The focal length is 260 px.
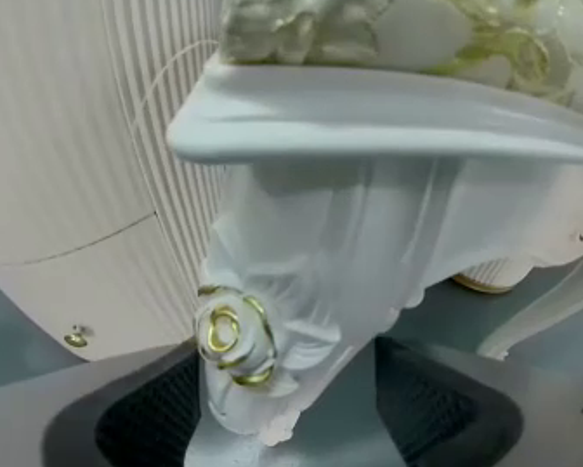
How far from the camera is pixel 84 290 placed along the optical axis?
23.5cm

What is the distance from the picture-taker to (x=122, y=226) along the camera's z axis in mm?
213

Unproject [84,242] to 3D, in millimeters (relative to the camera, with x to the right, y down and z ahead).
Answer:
(-188, 10, 202)

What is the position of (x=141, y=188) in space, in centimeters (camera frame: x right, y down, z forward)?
(-12.9, -3.8, 20.5)

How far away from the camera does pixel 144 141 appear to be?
0.187 m

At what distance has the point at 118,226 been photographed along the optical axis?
0.211 m

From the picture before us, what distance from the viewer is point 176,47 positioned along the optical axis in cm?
16.7

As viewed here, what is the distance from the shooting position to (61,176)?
0.524 ft

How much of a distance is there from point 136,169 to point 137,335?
24.0cm

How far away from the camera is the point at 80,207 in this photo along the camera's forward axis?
0.182 m

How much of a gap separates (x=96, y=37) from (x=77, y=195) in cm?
12.1

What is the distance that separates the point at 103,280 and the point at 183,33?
0.802 feet

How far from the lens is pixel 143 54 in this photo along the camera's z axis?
0.151 meters

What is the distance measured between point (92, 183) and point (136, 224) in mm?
56

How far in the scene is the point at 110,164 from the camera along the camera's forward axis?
0.177 metres

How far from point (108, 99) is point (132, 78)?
23 millimetres

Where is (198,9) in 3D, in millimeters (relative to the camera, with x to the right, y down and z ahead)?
(-76, -182, 165)

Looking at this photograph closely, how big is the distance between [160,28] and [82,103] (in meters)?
0.079
